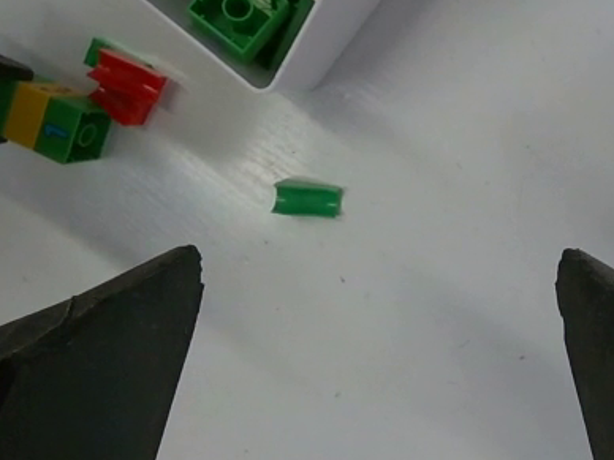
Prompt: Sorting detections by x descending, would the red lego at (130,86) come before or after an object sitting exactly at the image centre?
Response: after

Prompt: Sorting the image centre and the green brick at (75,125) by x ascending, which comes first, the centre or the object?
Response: the object

